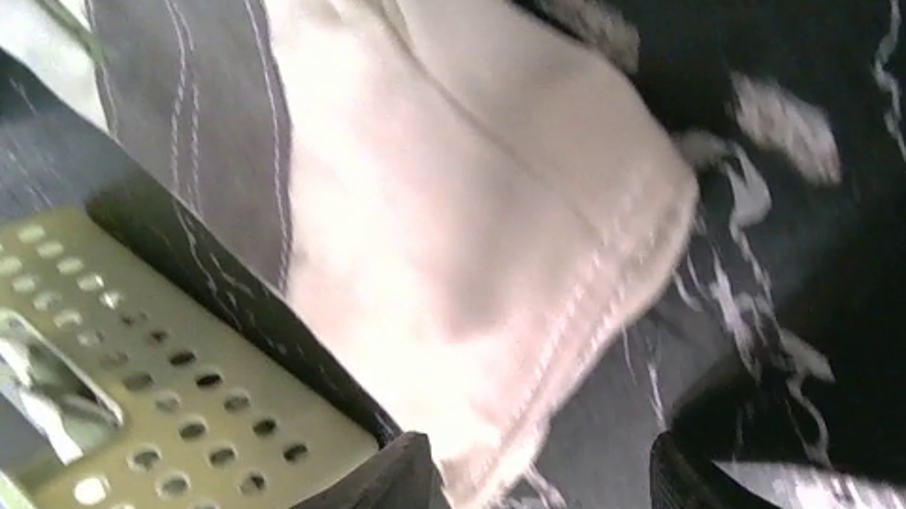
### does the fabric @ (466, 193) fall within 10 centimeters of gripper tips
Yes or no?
Yes

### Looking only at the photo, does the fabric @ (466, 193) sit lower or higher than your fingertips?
Higher

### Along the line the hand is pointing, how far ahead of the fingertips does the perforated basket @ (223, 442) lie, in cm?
4.0

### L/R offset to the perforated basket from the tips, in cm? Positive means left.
+9.6

